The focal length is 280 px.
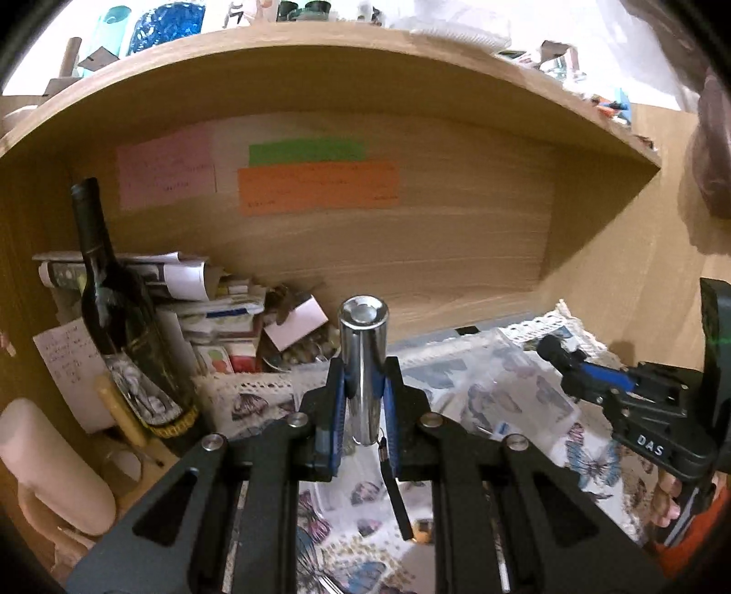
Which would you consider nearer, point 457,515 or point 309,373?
point 457,515

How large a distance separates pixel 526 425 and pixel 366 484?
20.3 centimetres

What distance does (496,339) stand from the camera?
1.386 feet

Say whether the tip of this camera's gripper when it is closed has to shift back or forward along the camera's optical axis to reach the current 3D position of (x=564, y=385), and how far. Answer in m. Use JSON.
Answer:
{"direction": "forward", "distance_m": 0.038}

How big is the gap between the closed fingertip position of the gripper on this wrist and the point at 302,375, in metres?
0.206

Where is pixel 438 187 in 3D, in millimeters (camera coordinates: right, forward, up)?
(102, 368, 152)

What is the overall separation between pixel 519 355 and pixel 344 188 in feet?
1.181

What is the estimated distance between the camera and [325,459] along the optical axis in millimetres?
65

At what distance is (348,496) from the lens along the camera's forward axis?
213mm

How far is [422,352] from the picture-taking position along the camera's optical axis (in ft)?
1.290

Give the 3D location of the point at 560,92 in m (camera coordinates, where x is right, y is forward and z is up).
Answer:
(0.141, 0.125, 0.146)

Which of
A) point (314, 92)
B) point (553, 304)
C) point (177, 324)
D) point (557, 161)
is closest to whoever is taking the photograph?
point (314, 92)

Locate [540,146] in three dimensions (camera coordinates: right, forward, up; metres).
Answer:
(0.300, 0.365, 0.256)

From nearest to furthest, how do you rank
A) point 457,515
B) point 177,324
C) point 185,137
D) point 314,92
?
point 457,515, point 314,92, point 177,324, point 185,137

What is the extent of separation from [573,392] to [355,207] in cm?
31.9

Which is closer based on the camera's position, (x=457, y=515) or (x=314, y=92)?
(x=457, y=515)

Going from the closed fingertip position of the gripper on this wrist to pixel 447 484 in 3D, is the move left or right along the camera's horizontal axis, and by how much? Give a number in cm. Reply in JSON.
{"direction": "right", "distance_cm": 1.8}

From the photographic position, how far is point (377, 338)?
0.304ft

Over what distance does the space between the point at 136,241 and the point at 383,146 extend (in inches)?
14.02

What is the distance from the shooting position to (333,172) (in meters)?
0.325

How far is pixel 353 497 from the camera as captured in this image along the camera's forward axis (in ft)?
0.696

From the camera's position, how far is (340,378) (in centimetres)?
10.2

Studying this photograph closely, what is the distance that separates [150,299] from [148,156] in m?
0.203

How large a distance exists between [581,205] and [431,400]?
40.7 centimetres

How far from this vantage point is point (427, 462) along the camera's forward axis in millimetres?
62

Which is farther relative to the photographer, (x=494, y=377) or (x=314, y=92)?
(x=494, y=377)

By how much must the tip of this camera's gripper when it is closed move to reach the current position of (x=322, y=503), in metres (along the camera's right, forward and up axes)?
(-0.039, 0.074, -0.156)
